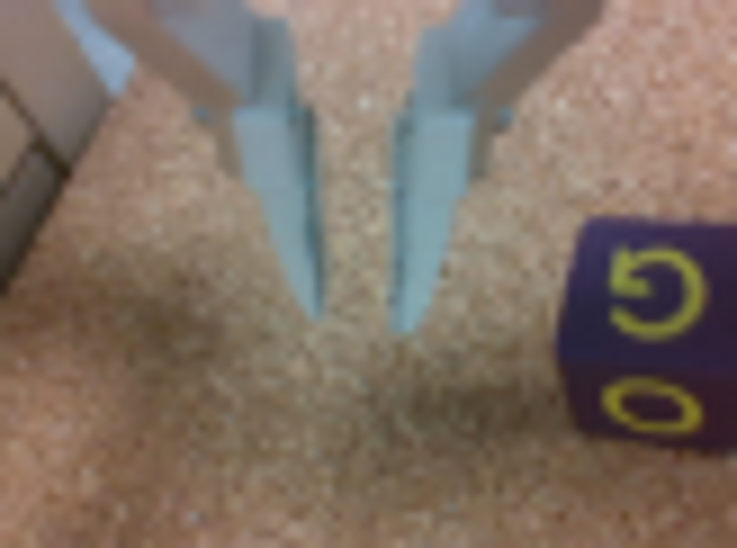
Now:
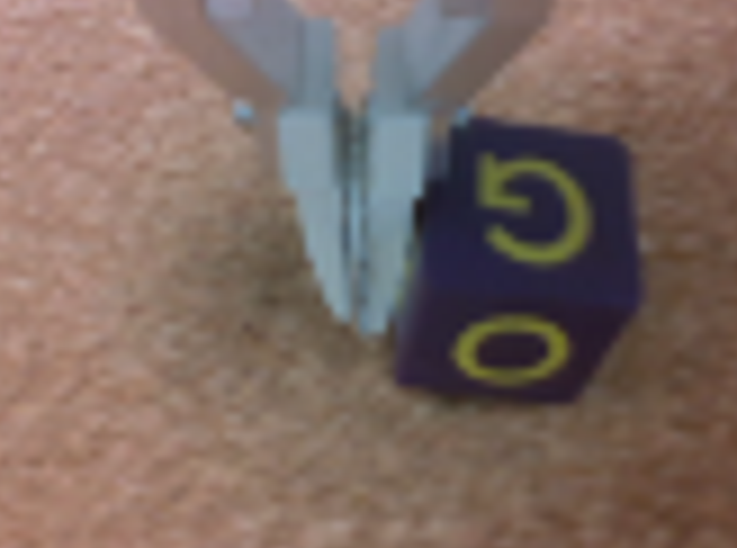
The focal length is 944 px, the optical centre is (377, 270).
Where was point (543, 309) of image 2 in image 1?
moved
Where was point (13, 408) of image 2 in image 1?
out of view
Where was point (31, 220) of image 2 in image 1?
out of view
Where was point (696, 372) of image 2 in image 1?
out of view
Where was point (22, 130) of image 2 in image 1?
out of view
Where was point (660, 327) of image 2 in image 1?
out of view
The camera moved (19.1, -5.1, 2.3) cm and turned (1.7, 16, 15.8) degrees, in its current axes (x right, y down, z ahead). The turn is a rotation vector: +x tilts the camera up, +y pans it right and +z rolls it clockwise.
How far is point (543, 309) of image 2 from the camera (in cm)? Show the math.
Same point in image 1: it moved, so can't triangulate
Estimated depth ≈ 15.9 cm
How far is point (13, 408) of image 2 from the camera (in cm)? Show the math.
Same point in image 1: out of view, so can't triangulate
Estimated depth ≈ 20.1 cm
